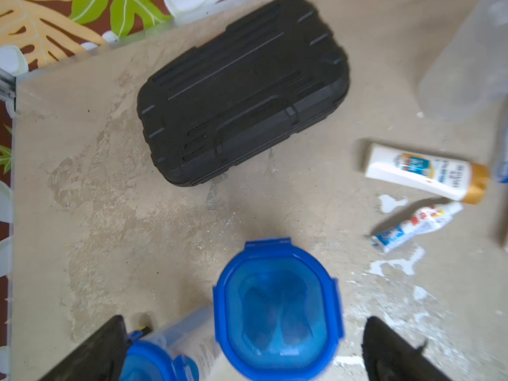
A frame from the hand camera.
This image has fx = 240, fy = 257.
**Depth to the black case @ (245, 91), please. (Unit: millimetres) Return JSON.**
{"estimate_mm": 272}

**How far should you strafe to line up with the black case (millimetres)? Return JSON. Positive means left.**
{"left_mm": -1}

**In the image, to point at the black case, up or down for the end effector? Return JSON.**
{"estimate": "up"}

